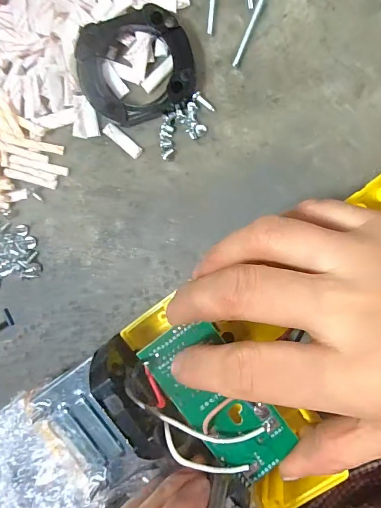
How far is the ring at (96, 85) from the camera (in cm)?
18.0
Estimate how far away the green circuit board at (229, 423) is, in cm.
15.6
